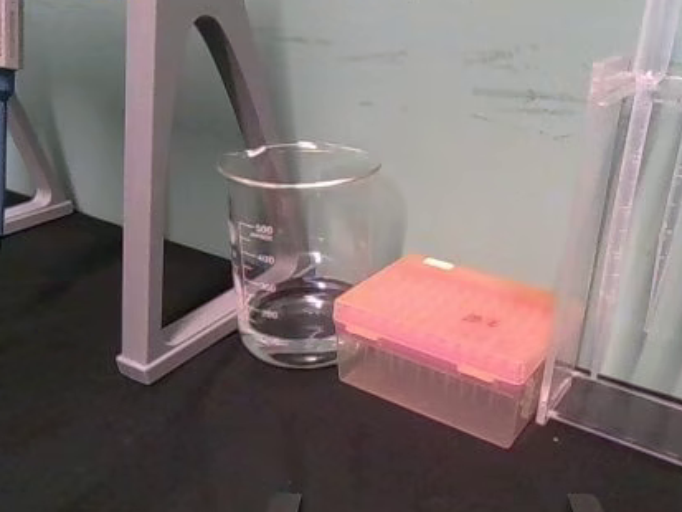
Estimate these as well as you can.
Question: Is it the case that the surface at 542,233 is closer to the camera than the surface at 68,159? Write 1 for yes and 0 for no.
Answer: 1

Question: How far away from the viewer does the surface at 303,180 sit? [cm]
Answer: 42.0 centimeters.

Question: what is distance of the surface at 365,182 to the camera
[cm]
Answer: 35.8 centimeters.

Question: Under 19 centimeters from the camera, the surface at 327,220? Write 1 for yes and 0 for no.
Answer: 0

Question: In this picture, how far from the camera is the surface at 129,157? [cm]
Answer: 36.1 centimeters.

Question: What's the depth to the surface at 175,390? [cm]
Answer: 37.7 centimeters.

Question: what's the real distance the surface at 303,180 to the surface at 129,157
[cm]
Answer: 10.6 centimeters.

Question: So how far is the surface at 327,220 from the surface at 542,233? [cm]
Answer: 12.7 centimeters.

